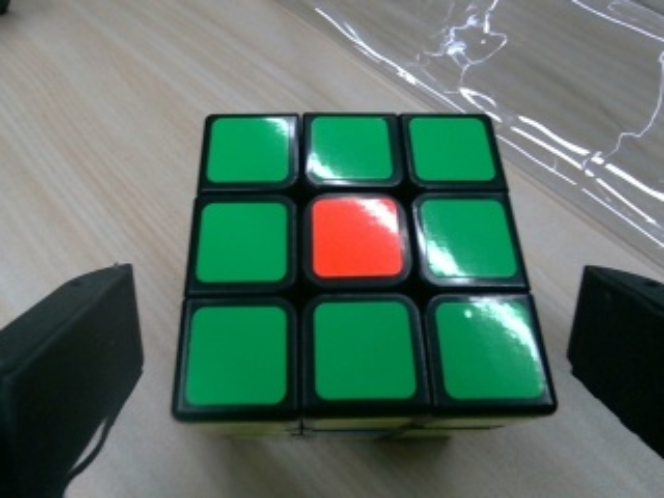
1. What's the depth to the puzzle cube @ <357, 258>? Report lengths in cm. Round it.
7 centimeters.
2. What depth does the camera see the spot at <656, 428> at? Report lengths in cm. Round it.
7 centimeters.
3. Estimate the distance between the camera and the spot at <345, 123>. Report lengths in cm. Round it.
9 centimeters.
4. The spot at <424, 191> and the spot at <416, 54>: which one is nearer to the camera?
The spot at <424, 191>.
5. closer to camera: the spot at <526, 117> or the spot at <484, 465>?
The spot at <484, 465>.
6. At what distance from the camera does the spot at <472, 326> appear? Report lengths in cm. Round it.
7 centimeters.
